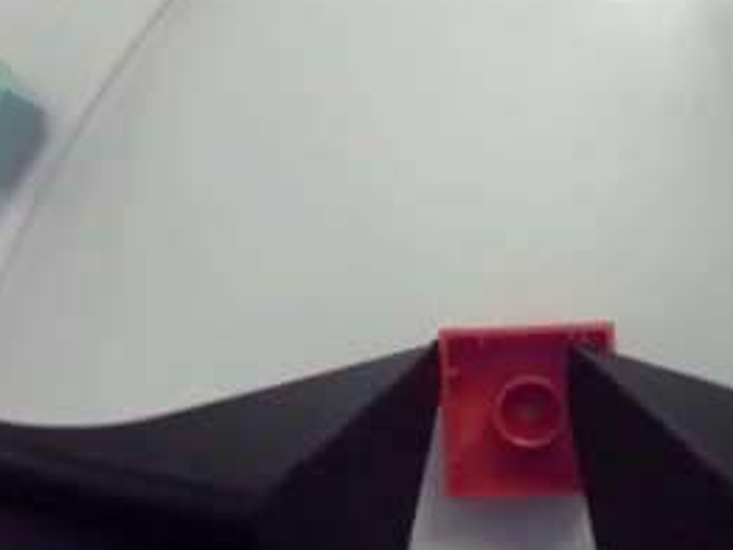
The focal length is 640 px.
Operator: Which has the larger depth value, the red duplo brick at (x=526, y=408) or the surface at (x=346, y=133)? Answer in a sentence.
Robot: The surface at (x=346, y=133) is the more distant one.
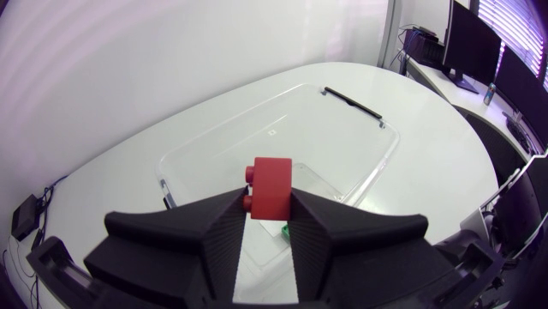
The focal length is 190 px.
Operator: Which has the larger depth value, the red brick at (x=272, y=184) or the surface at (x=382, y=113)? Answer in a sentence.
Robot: The surface at (x=382, y=113) is the more distant one.
